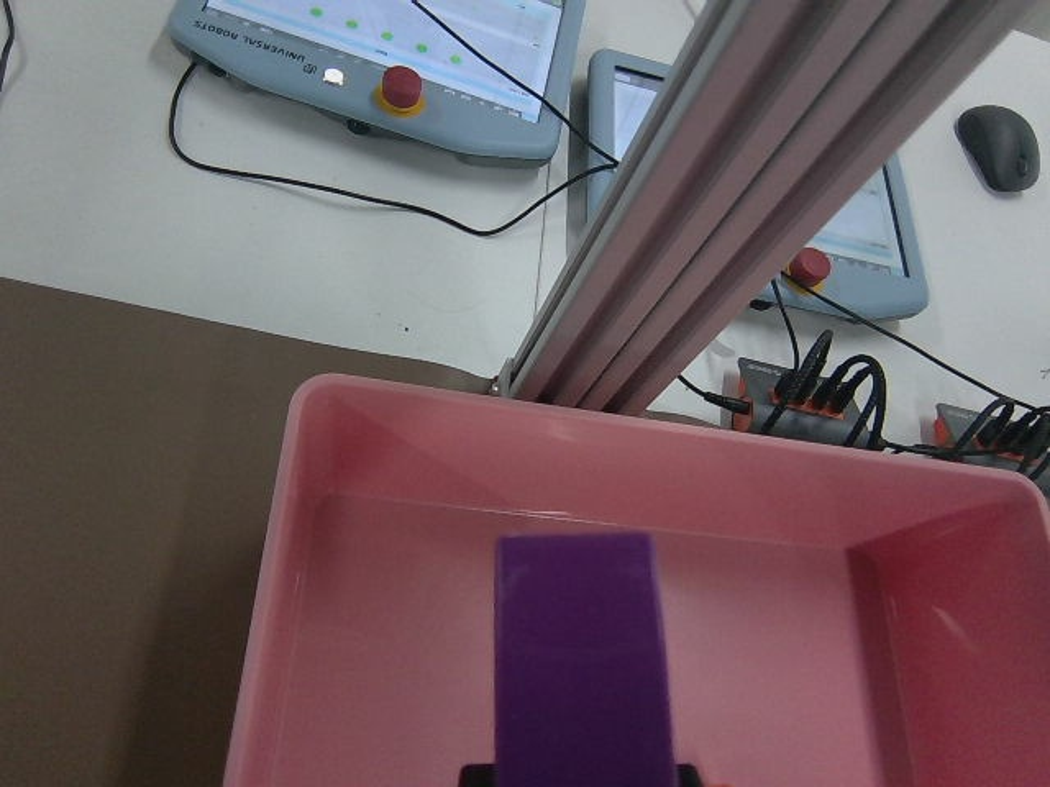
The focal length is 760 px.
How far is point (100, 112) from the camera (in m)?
0.54
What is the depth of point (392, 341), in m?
0.52
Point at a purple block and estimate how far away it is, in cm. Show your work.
Location: (581, 659)
Edges: (496, 660), (665, 660)
Apparent size = 665 − 496 = 169 px
Real size ≈ 3.0 cm
Distance from the camera = focal length × real size ÷ apparent size = 760 × 3.0 ÷ 169 = 13.5 cm
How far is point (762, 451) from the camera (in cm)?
31.4
